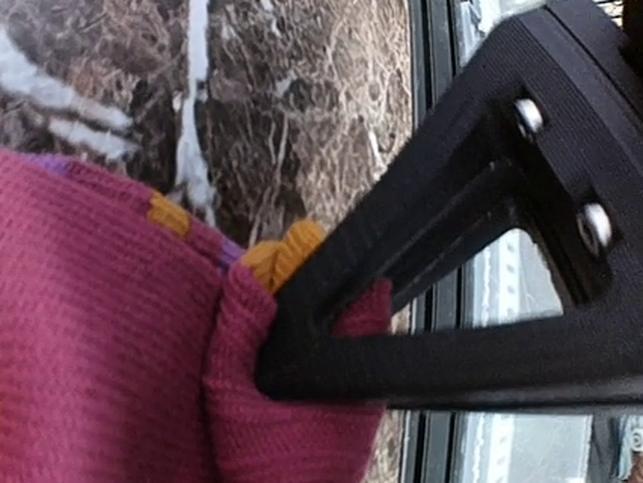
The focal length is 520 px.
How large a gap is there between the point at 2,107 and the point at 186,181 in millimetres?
39

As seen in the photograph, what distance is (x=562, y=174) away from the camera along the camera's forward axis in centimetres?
7.1

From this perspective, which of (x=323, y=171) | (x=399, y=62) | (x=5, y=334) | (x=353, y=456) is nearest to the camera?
(x=5, y=334)

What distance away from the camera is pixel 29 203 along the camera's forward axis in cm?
5.9

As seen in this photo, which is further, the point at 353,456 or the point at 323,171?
the point at 323,171

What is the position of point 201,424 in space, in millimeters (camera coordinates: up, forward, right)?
(-31, 83, -20)

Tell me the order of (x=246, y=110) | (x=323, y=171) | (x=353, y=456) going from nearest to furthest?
(x=353, y=456), (x=246, y=110), (x=323, y=171)

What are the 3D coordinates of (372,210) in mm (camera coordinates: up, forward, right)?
(5, 87, 8)

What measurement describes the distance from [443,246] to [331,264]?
0.02 m

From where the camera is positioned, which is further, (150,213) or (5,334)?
(150,213)

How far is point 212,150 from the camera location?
10.4cm

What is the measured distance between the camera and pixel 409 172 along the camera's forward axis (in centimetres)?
8.5

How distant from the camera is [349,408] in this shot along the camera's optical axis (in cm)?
8.5

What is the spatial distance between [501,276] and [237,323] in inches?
7.43

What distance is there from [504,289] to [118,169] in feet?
0.69

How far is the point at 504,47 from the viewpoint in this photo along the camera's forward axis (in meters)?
0.08

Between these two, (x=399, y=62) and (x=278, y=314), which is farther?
(x=399, y=62)

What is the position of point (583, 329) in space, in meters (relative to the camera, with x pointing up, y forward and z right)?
(-0.011, 0.062, 0.035)

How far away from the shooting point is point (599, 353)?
0.06 metres

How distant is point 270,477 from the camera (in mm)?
78

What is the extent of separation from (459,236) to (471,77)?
0.093ft

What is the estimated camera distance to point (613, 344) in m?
0.06
